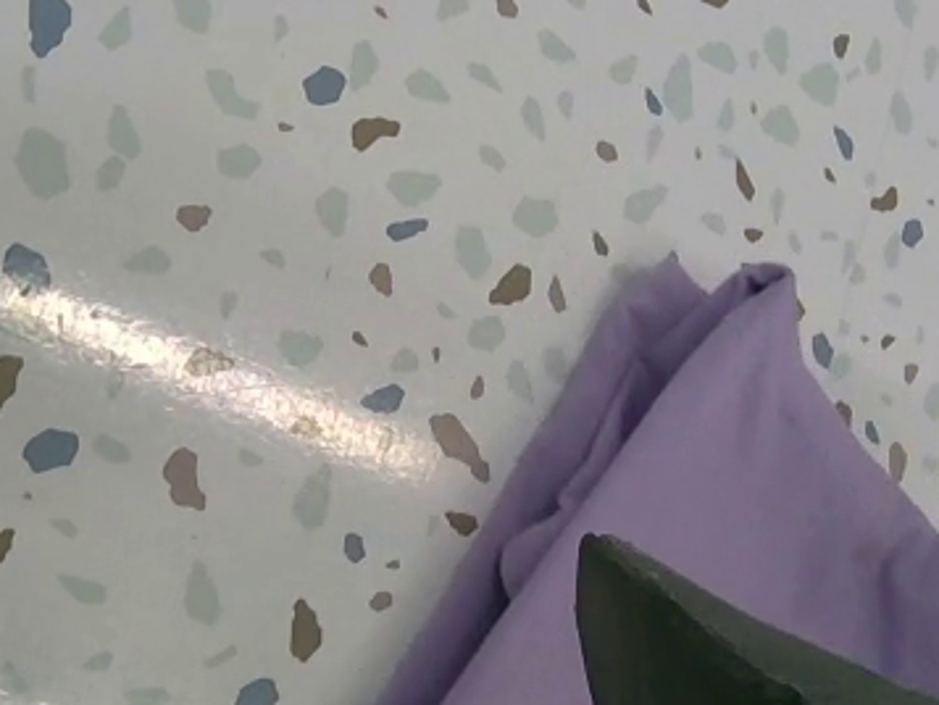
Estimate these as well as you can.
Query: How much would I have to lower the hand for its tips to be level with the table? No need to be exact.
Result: Approx. 16cm.
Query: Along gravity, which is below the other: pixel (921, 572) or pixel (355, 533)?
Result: Pixel (355, 533).
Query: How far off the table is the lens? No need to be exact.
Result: Approx. 30cm.
